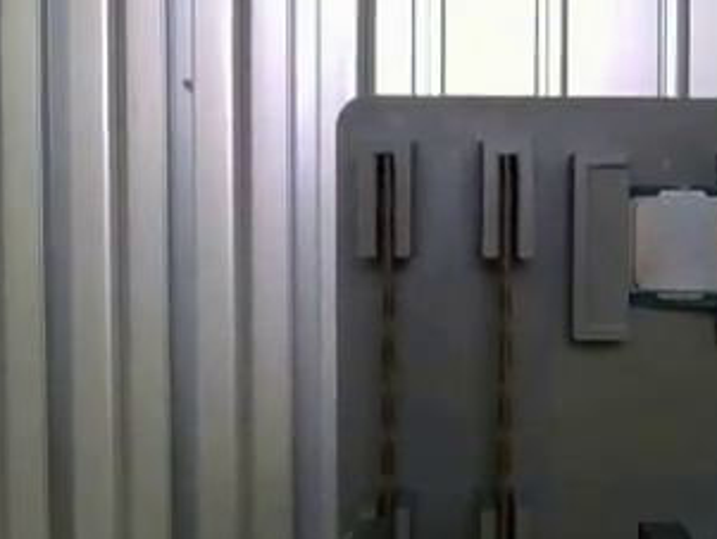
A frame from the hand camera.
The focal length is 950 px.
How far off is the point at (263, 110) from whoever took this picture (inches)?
about 12 inches
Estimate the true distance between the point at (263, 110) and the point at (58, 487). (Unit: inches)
about 5 inches
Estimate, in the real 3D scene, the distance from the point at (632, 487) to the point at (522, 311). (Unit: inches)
about 3 inches
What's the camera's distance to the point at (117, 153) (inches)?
about 12 inches
